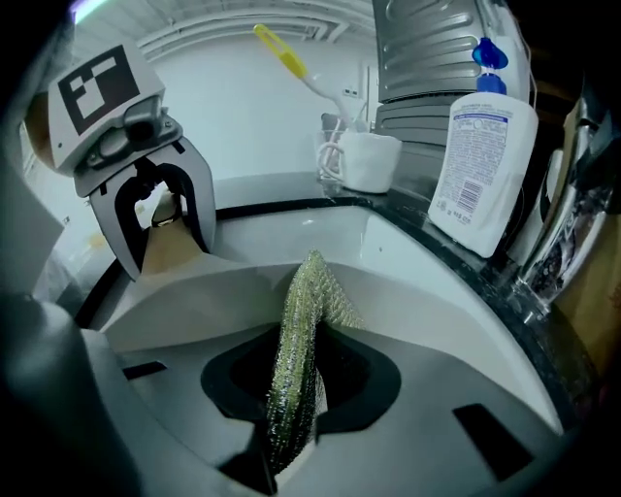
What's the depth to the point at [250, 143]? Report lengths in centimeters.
147.7 centimeters.
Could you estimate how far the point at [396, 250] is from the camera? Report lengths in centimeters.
16.5 centimeters.
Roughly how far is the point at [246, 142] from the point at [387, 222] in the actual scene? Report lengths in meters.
1.975 meters.
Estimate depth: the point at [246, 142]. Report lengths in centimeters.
145.8 centimeters.
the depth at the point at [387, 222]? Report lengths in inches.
7.0 inches.
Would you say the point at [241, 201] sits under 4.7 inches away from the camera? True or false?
False.
